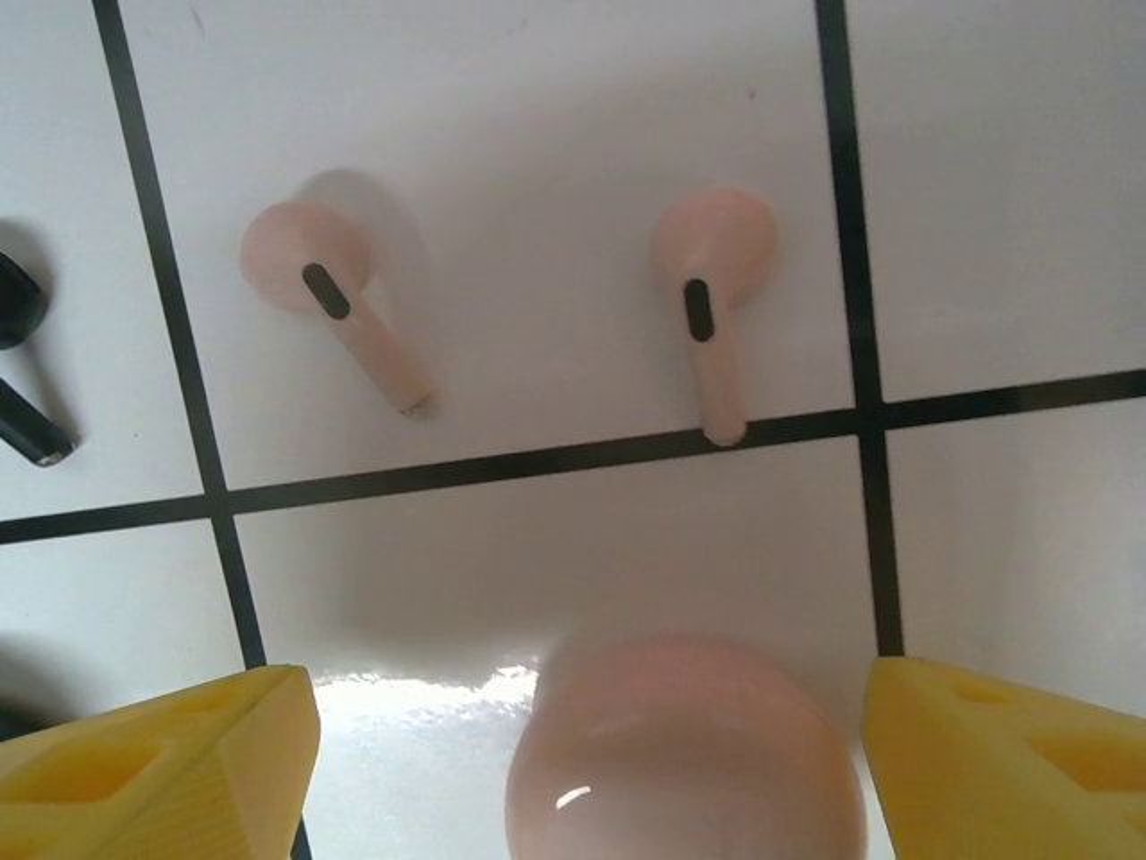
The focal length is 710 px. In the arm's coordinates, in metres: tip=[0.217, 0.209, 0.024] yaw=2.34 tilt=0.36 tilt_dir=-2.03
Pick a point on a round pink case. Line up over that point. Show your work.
Round pink case: at (681, 753)
Going straight down, the gripper lands at: (599, 648)
Offset right in the picture ~ 0.012 m
Offset up in the picture ~ -0.016 m
Picture right, in the arm's axes = (cos(yaw), sin(yaw)) = (cos(2.34), sin(2.34)) = (-0.696, 0.718)
Picture up, in the arm's axes = (-sin(yaw), cos(yaw)) = (-0.718, -0.696)
Move = offset right * picture right + offset up * picture up = 0.012 * (-0.696, 0.718) + (-0.016) * (-0.718, -0.696) = (0.003, 0.020) m
Target = tip + move = (0.217, 0.209) + (0.003, 0.020) = (0.220, 0.229) m
Distance to move = sqrt(0.003**2 + 0.020**2) = 0.02022 m
Lined up before the move (within 0.02 m)? 0.02022 >= 0.02, so no
